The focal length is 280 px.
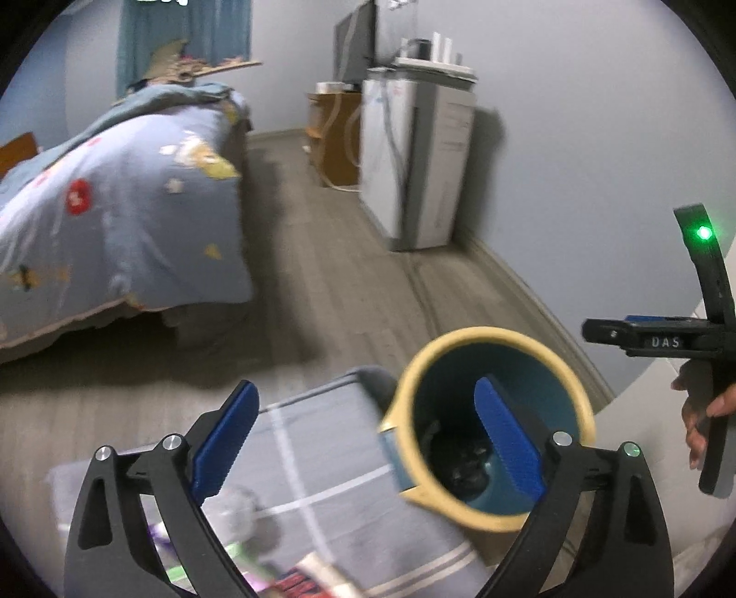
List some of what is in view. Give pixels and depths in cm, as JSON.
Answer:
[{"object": "bin", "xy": [488, 336], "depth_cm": 34.9}, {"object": "grey rug", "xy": [322, 437], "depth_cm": 27.5}]

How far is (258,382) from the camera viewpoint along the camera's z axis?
0.57m

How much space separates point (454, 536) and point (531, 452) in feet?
0.75

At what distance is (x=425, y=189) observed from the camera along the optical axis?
811mm

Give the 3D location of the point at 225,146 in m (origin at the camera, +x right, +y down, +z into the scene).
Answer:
(-0.475, -0.523, 0.750)

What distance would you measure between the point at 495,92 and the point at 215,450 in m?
0.97

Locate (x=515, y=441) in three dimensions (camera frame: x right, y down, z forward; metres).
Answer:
(0.047, 0.044, 0.073)

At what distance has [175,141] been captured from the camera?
35.8cm

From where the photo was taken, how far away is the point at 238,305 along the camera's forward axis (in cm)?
64.4

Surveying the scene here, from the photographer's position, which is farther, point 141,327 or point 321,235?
point 321,235

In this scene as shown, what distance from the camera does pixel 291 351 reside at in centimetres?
63.5

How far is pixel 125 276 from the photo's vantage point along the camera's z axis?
14.80 inches

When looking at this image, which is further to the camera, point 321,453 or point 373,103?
point 373,103

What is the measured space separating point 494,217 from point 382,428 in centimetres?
77.5

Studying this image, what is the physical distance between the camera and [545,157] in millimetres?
547

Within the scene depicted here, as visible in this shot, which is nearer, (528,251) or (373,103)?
(528,251)

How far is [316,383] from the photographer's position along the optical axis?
1.901 feet

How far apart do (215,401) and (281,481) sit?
375 millimetres
